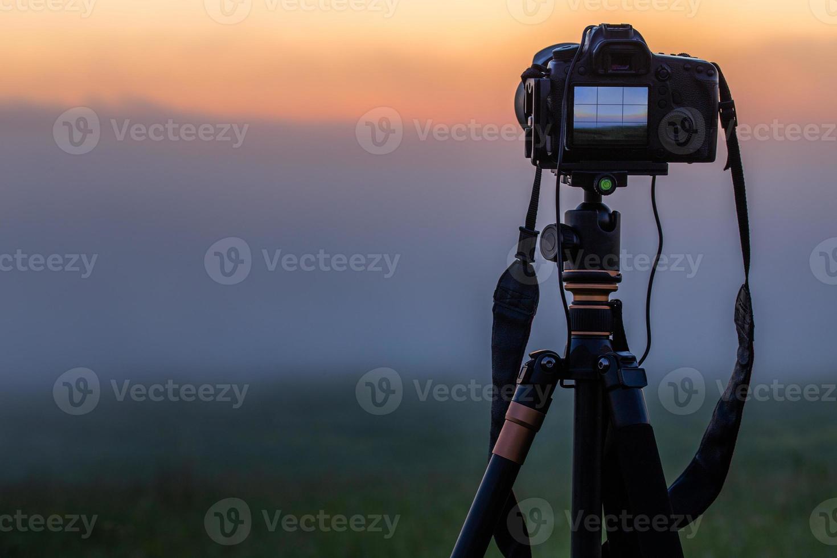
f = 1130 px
Operator: Please report the distance between the lens and the camera strap located at (739, 385). Give it in inches. Reply in plain English.
Robot: From where the picture was taken, the camera strap located at (739, 385) is about 34in away.
Operator: Please report the distance between the lens and the black dslr camera. Give it in inches. Reply in plain English.
Robot: In camera coordinates, the black dslr camera has a depth of 32in.
Operator: how far away is the camera lcd screen located at (609, 115) from the camera strap located at (739, 385)
Give it in inches. Reply in plain English.
Robot: A string stretched from the camera strap located at (739, 385) to the camera lcd screen located at (609, 115) would measure 9in.
Operator: how far away is the camera lcd screen from the camera in this shot
Give it in inches. Reply in plain English.
Robot: The z-distance from the camera to the camera lcd screen is 32in.
Operator: How far off is the black cable located at (557, 191) from whoever took this picture? Give it in inches. Reply in plain English.
Robot: The camera is separated from the black cable located at (557, 191) by 32in.
Operator: If I'm looking through this camera, how far away is the point at (582, 336)? Give it in inches. Reply in plain English.
Robot: The distance from the camera to the point at (582, 336) is 33in.
Operator: What's the z-distance of the point at (638, 61) from the camera? Give it in inches. Reply in plain English.
Robot: The camera sees the point at (638, 61) at a depth of 33in.
